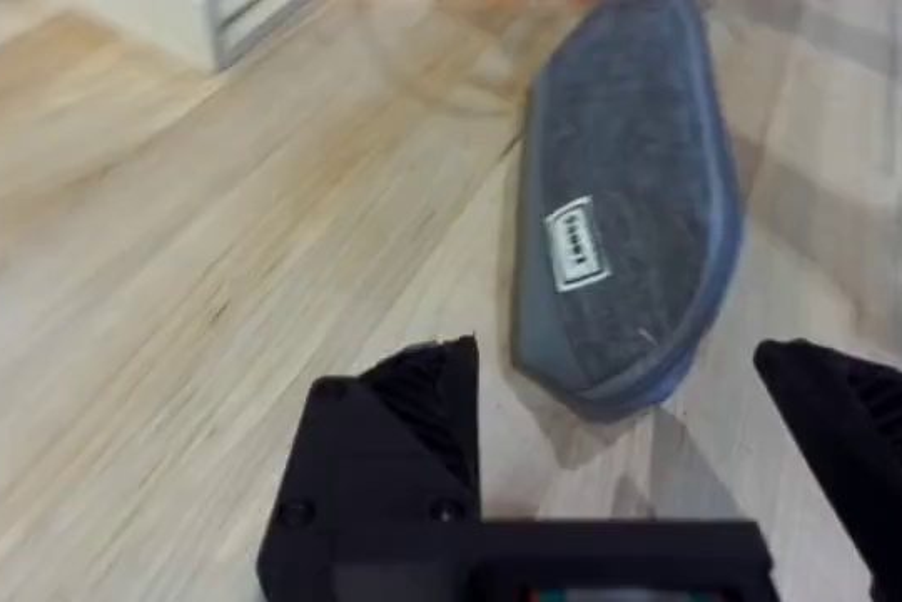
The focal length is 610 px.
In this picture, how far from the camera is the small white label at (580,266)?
Maybe 24.0cm.

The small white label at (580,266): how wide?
About 1.9cm across.

